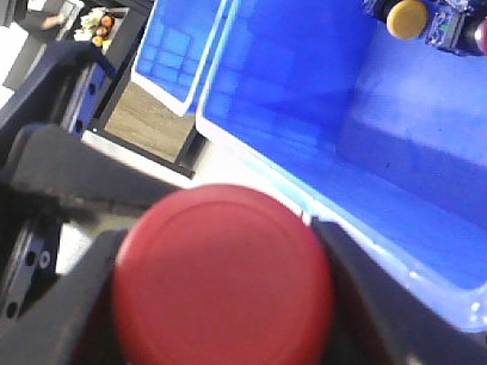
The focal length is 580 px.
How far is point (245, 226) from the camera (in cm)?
9.5
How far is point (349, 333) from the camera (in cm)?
8.9
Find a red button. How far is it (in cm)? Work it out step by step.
Location: (224, 295)
Edges: (112, 297), (333, 297)
Size in the image = 333 - 112 = 221 px
Real size ≈ 3.5 cm
Distance from the camera = focal length × real size / size in the image = 580 × 3.5 / 221 = 9.2 cm
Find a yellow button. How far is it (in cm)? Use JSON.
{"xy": [407, 18], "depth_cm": 54.9}
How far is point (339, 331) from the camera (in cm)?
9.3
